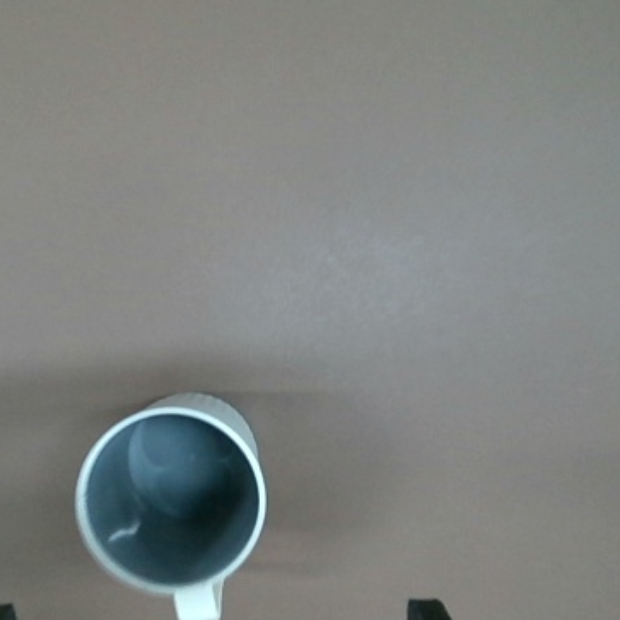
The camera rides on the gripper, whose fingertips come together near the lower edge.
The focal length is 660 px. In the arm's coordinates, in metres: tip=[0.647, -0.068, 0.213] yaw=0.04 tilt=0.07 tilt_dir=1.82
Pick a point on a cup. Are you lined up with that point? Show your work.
Cup: pixel (171, 497)
Spot straight below the gripper: (240, 460)
Error right in the picture: about -0.040 m
Error up in the picture: about -0.021 m
Picture right, in the arm's axes = (cos(yaw), sin(yaw)) = (cos(0.04), sin(0.04)) = (0.999, 0.040)
Picture up, in the arm's axes = (-sin(yaw), cos(yaw)) = (-0.040, 0.999)
Move = error right * picture right + error up * picture up = -0.040 * (0.999, 0.040) + (-0.021) * (-0.040, 0.999) = (-0.039, -0.023) m
New position = tip + move = (0.647, -0.068) + (-0.039, -0.023) = (0.608, -0.091) m
Distance to move = sqrt((-0.039)^2 + (-0.023)^2) = 0.045 m
Lined up (within 0.02 m)? 0.045 >= 0.02, so no
